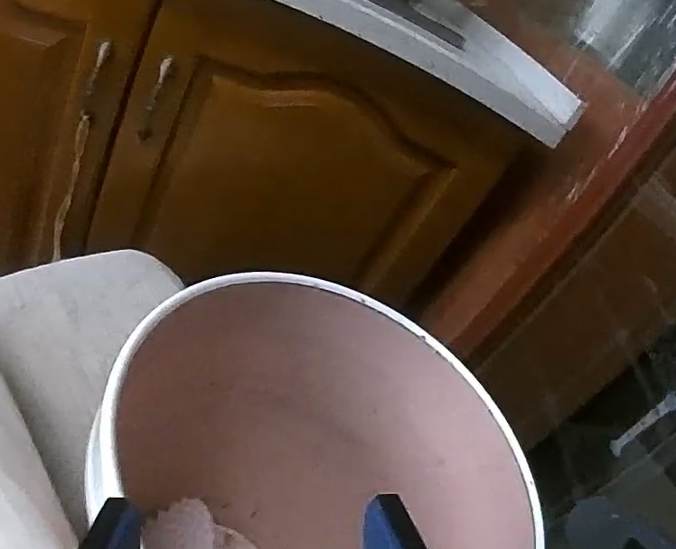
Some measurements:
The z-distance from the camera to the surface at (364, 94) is 61cm.
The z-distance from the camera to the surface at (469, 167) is 68cm.
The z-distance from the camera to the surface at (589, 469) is 110cm.
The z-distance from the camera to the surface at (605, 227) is 59cm.
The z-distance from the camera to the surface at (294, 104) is 61cm.
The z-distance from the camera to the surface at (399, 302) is 81cm.
